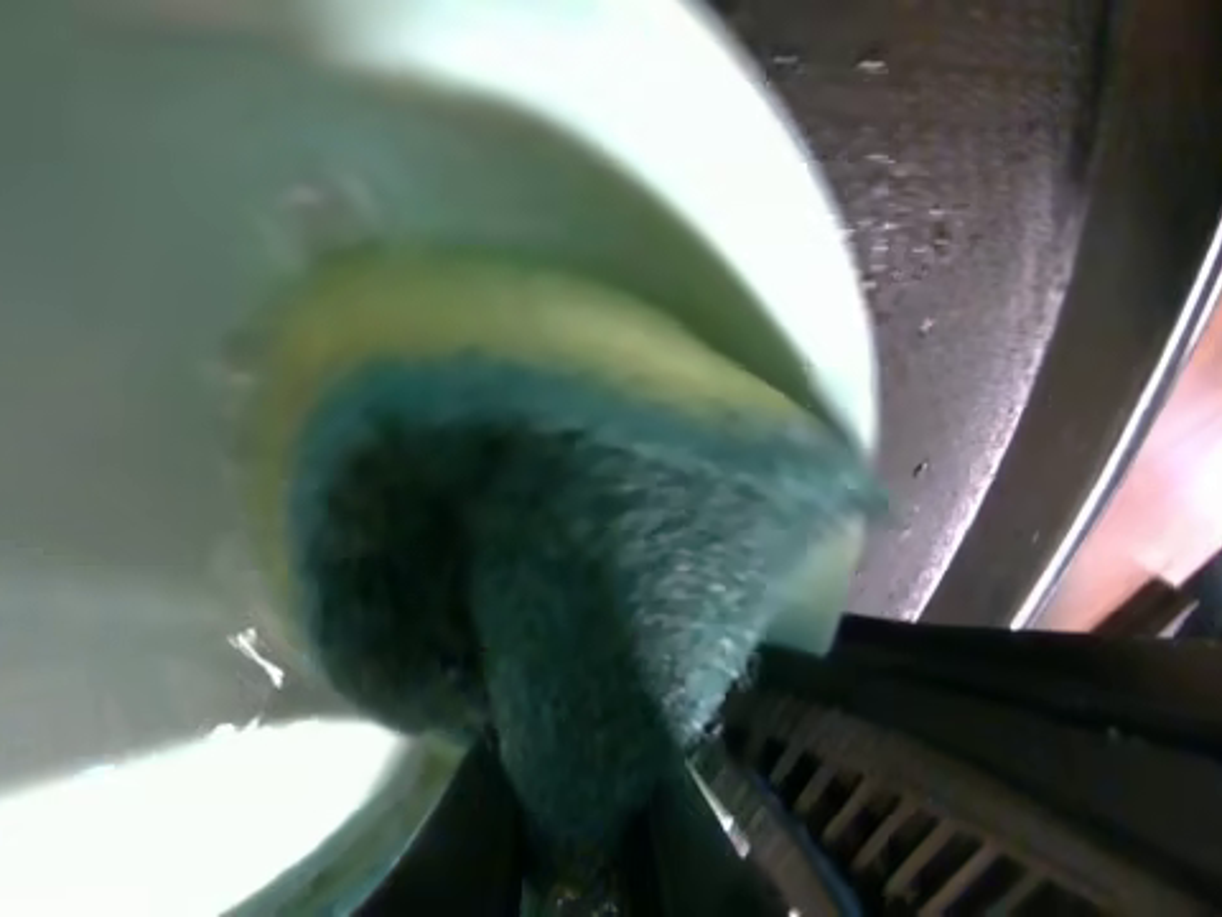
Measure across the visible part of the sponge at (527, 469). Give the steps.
True size ≈ 5.2 cm
Edges: (355, 699), (648, 308)
Size in pixels = sqrt((648 - 355)^2 + (699 - 308)^2) = 489 px
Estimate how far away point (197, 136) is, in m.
0.06
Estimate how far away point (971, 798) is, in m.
0.09
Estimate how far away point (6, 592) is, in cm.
7.0
